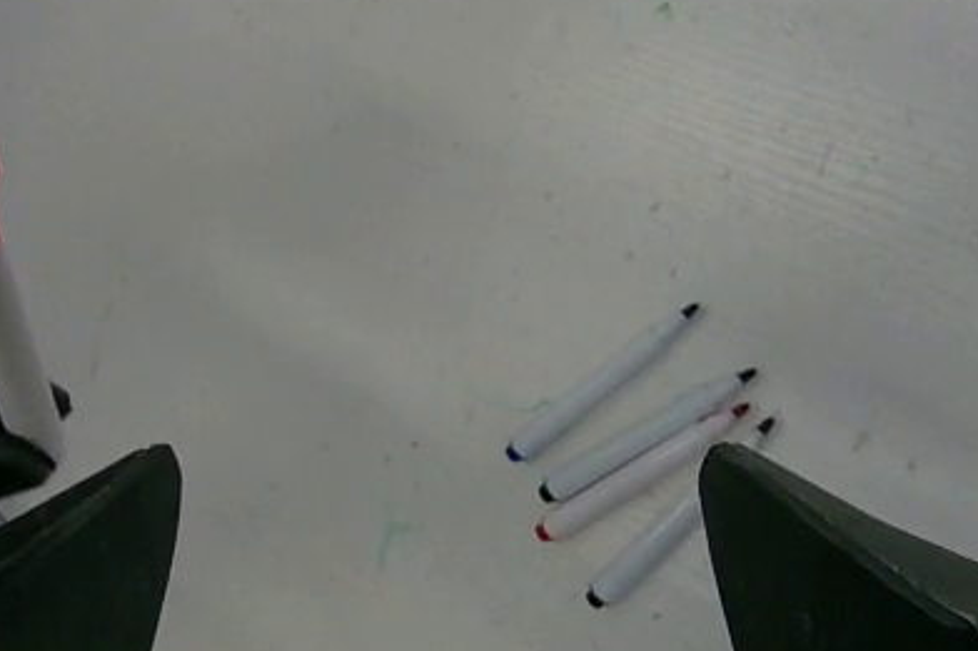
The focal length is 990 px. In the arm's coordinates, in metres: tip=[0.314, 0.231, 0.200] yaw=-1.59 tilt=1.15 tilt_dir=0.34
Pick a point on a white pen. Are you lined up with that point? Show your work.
White pen: pixel (654, 342)
Going straight down, the gripper lands at: (831, 427)
Error right in the picture ≈ -0.056 m
Error up in the picture ≈ 0.029 m
Picture right, in the arm's axes = (cos(yaw), sin(yaw)) = (cos(-1.59), sin(-1.59)) = (-0.019, -1.000)
Picture up, in the arm's axes = (-sin(yaw), cos(yaw)) = (1.000, -0.019)
Move = error right × picture right + error up × picture up = -0.056 × (-0.019, -1.000) + 0.029 × (1.000, -0.019) = (0.030, 0.055) m
Target = tip + move = (0.314, 0.231) + (0.030, 0.055) = (0.344, 0.286) m
Length of the move = √(0.030² + 0.055²) = 0.063 m
Lined up (within 0.02 m)? 0.063 ≥ 0.02, so no
